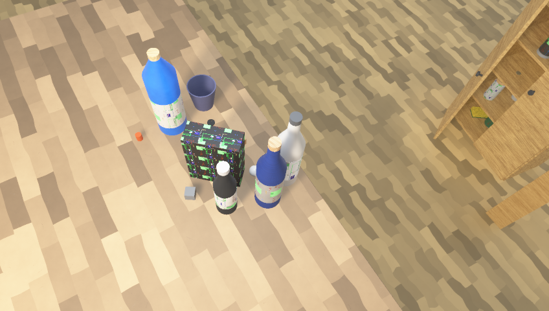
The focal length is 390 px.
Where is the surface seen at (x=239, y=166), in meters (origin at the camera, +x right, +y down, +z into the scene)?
(-0.091, 0.030, 1.022)

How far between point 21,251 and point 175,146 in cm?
48.1

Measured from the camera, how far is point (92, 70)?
4.257 feet

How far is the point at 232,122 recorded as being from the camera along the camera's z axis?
1.24 metres

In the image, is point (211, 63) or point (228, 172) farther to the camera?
point (211, 63)

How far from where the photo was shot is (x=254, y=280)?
1.00m

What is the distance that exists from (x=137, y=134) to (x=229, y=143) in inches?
14.35

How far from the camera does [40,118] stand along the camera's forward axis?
1.19 metres

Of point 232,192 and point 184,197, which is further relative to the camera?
point 184,197

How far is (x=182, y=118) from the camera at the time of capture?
115.7cm

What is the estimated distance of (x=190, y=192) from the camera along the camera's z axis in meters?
1.08

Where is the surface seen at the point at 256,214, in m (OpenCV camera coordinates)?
(-0.050, 0.167, 1.088)

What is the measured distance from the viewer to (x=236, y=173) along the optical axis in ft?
3.45

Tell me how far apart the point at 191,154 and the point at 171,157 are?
0.18m

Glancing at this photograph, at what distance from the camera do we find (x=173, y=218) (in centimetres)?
106.7

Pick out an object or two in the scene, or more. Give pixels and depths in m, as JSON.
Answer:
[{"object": "block", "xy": [190, 193], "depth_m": 1.076}, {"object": "bottle", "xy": [270, 175], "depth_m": 0.930}, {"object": "cup", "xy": [202, 89], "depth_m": 1.251}]

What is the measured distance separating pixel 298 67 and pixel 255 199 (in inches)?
62.48

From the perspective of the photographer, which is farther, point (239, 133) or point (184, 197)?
point (184, 197)
